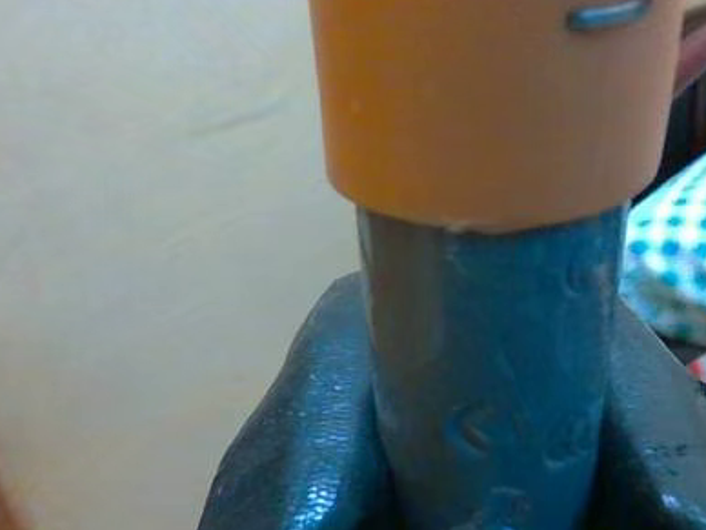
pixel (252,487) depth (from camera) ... 6.1 cm
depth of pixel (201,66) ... 54.6 cm
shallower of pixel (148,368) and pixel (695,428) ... pixel (695,428)
